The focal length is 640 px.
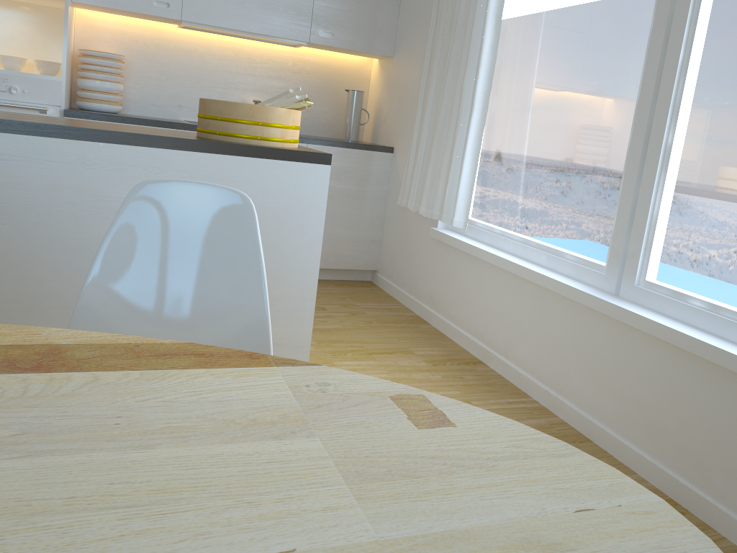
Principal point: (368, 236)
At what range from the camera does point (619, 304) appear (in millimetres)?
2295

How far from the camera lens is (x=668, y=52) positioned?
225cm

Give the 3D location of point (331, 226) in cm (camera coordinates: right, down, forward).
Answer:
(-25, -7, 422)

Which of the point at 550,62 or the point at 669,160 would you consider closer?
the point at 669,160

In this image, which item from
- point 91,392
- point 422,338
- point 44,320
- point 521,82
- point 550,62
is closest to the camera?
point 91,392

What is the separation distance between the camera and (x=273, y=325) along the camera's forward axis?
2290 mm

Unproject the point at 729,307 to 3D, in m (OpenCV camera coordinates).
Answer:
(1.15, 0.22, 2.02)

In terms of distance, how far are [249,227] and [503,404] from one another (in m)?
1.70

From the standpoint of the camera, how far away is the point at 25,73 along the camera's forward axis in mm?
3430

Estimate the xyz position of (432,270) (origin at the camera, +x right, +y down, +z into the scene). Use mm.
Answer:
(368, 197, 3679)

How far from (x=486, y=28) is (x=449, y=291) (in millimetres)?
1379

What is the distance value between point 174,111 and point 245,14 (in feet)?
2.73

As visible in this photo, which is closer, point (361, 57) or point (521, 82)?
point (521, 82)

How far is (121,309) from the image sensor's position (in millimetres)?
1315

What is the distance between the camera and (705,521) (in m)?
1.95

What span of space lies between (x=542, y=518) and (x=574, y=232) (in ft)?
7.43

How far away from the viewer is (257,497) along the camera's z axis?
1.83 feet

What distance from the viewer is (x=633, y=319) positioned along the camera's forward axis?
220 centimetres

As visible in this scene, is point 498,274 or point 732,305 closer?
point 732,305

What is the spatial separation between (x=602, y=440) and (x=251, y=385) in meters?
1.96

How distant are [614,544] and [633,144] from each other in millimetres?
2080

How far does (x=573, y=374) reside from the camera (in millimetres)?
2534

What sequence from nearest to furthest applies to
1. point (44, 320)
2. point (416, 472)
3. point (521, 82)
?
point (416, 472) < point (44, 320) < point (521, 82)
